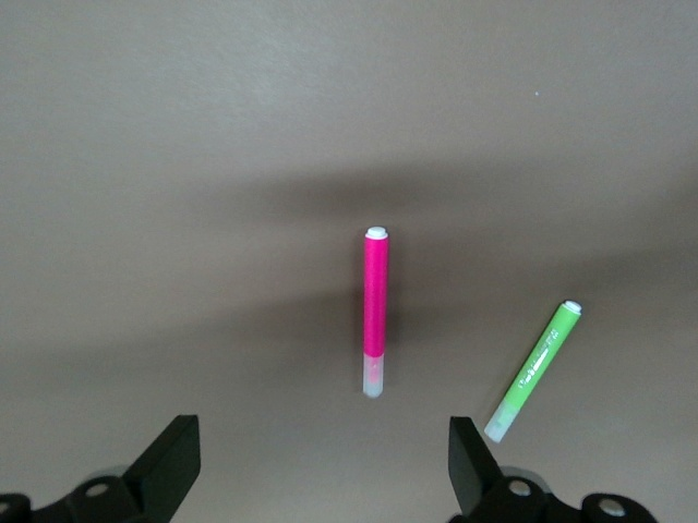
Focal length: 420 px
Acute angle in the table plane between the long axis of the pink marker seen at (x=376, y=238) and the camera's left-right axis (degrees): 90
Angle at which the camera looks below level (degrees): 71
